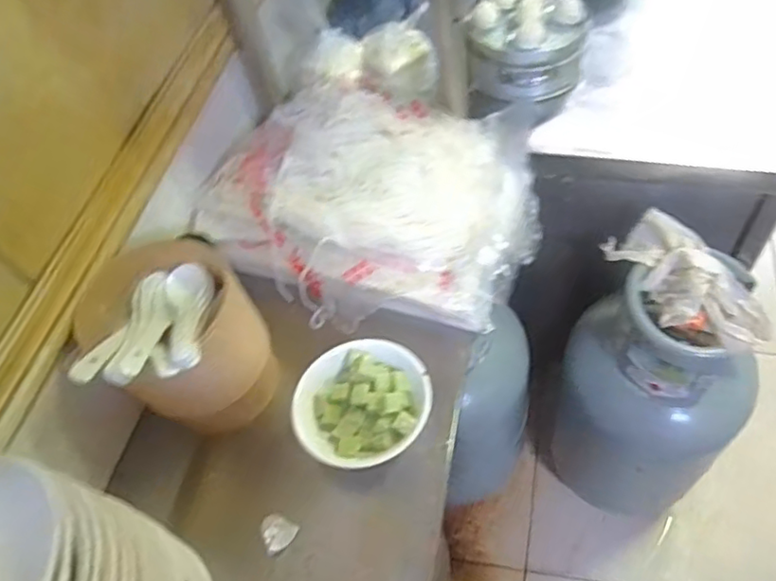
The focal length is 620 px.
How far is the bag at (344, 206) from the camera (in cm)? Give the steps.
Edge pixels: (212, 174), (537, 245)
Actual span ≈ 42.1 cm
Span in the image = √((537 - 212)² + (245 - 174)²) = 333 px
Distance = focal length · actual span / span in the image = 620 · 42.1 / 333 = 78.4 cm
